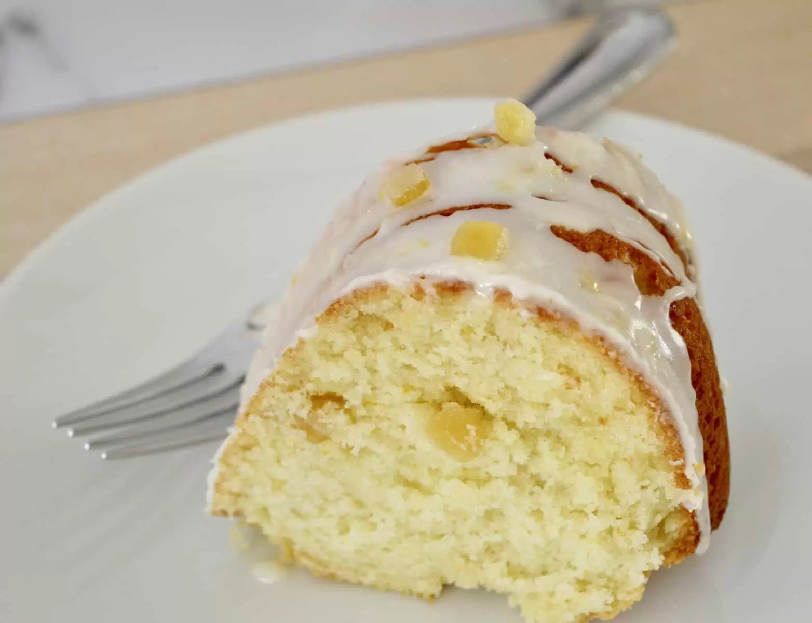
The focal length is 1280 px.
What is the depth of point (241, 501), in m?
0.229
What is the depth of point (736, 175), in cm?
26.7
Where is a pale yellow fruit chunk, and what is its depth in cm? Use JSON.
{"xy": [460, 430], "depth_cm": 20.9}
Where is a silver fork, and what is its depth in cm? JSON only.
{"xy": [229, 354], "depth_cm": 25.6}
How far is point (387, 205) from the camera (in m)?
0.217
